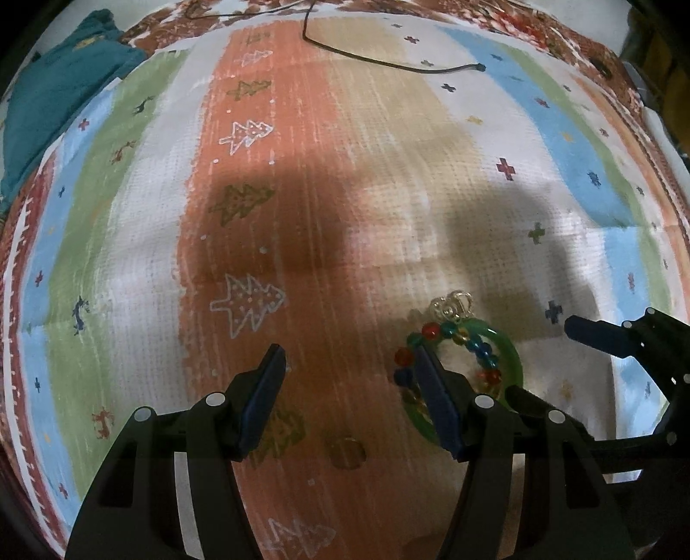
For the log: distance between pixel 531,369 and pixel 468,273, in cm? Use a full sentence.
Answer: In the real scene, pixel 531,369 and pixel 468,273 are separated by 7.4cm, point to point.
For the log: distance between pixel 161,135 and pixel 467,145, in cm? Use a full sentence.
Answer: In the real scene, pixel 161,135 and pixel 467,145 are separated by 25.7cm, point to point.
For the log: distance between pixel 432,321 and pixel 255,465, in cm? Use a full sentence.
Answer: In the real scene, pixel 432,321 and pixel 255,465 are separated by 12.0cm, point to point.
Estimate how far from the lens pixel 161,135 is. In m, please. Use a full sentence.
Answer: Pixel 161,135 sits 0.163m from the camera.
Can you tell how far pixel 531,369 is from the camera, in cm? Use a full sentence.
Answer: In this image, the depth of pixel 531,369 is roughly 12.9cm.
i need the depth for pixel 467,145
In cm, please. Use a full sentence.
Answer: Pixel 467,145 is at a depth of 16.8cm.
